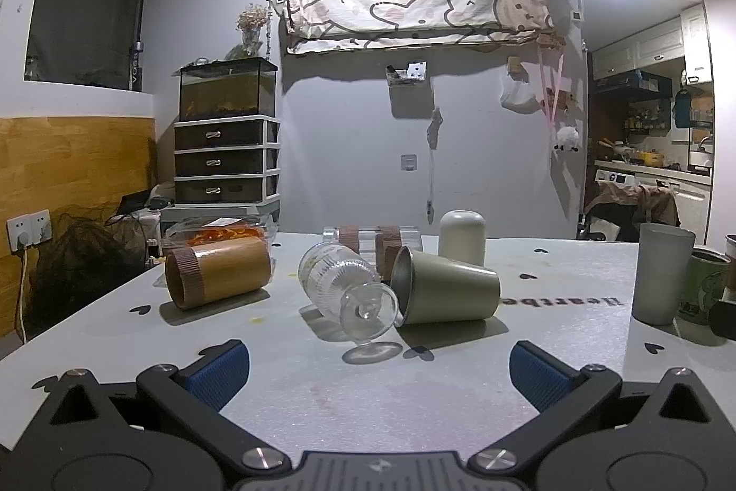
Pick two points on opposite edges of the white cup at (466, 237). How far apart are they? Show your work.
Real size: about 6.0 cm
Edge pixels: (439, 235), (486, 239)
Apparent size = sqrt((486 - 439)^2 + (239 - 235)^2) = 47 px
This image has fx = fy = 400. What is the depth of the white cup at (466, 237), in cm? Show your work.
Distance from the camera = focal length * real size / apparent size = 400 * 6.0 / 47 = 51.1 cm
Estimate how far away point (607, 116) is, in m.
3.075
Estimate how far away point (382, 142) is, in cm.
133.2
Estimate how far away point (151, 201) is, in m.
1.226
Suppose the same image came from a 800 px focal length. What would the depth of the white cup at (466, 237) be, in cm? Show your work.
Distance from the camera = focal length * real size / apparent size = 800 * 6.0 / 47 = 102.1 cm
